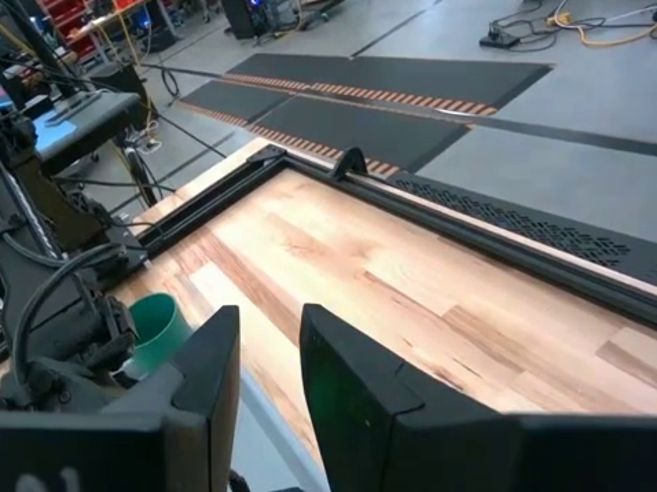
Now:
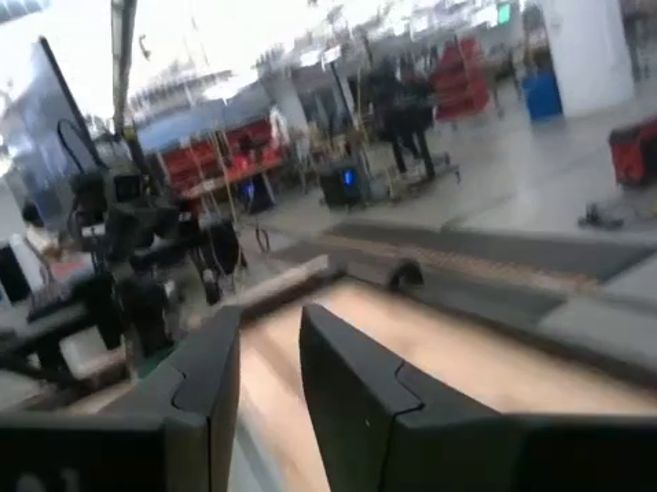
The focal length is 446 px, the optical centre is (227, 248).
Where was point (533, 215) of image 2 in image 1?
[440, 35]
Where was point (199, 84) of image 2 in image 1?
out of view
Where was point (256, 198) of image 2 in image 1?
[155, 32]
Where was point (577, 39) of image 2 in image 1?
out of view
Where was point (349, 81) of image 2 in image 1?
out of view
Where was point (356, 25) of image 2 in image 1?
out of view
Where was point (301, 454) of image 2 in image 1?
[286, 378]
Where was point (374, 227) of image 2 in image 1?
[286, 59]
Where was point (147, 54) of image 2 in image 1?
out of view
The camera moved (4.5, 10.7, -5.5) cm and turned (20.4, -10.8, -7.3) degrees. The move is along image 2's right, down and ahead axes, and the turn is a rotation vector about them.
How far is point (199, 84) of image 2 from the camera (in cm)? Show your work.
Same point in image 1: out of view, so can't triangulate
Depth by eye ≈ 551.8 cm
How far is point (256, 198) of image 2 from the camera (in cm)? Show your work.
Same point in image 1: (155, 32)
Lens distortion: small
Corrected for the turn = (155, 32) rotated by (-20.4, 10.8, 7.3) degrees = (259, 205)
Shift in y = 205 - 198 = 7 px, too small to triangulate
Depth by eye ≈ 592.3 cm
